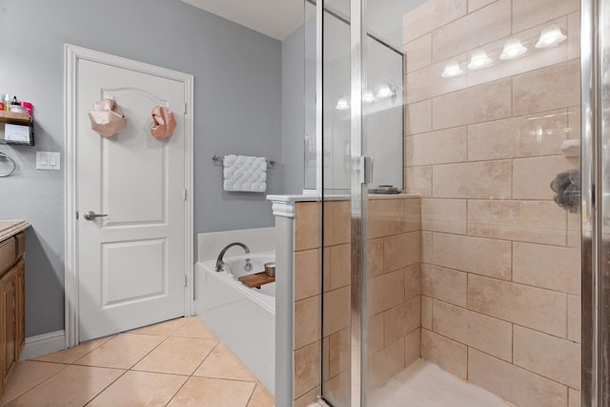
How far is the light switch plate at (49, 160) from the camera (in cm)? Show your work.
Edges: (36, 160), (60, 160)
Physical size: about 15.9 cm
Apparent size = 60 - 36 = 24 px
Focal length: about 280 px
Depth = focal length * physical size / apparent size = 280 * 15.9 / 24 = 185.5 cm
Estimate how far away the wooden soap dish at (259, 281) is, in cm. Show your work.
Edges: (241, 283), (275, 277)
Physical size: about 23.4 cm
Apparent size = sqrt((275 - 241)^2 + (283 - 277)^2) = 35 px
Depth = focal length * physical size / apparent size = 280 * 23.4 / 35 = 187.2 cm
